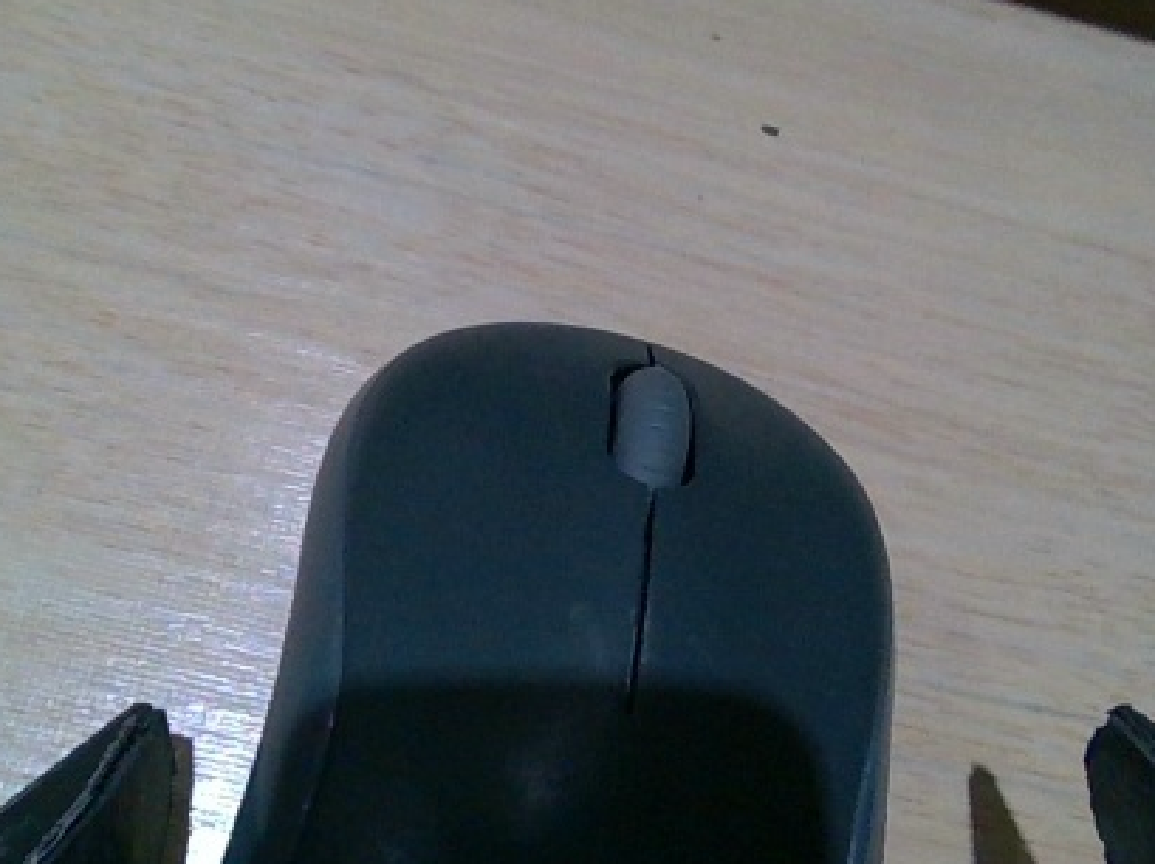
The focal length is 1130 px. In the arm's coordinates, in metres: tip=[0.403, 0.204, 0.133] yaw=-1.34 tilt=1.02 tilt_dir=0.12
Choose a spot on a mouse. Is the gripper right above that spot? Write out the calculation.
Mouse: pixel (585, 715)
Spot straight below the gripper: (616, 753)
Gap right in the image: about -0.006 m
Gap up in the image: about -0.001 m
Image right, in the arm's axes = (cos(yaw), sin(yaw)) = (cos(-1.34), sin(-1.34)) = (0.229, -0.973)
Image up, in the arm's axes = (-sin(yaw), cos(yaw)) = (0.973, 0.229)
Move = gap right * image right + gap up * image up = -0.006 * (0.229, -0.973) + (-0.001) * (0.973, 0.229) = (-0.002, 0.006) m
Goal = tip + move = (0.403, 0.204) + (-0.002, 0.006) = (0.401, 0.210) m
Length of the move = sqrt((-0.002)^2 + 0.006^2) = 0.006 m
Lined up (within 0.02 m)? 0.006 < 0.02, so yes
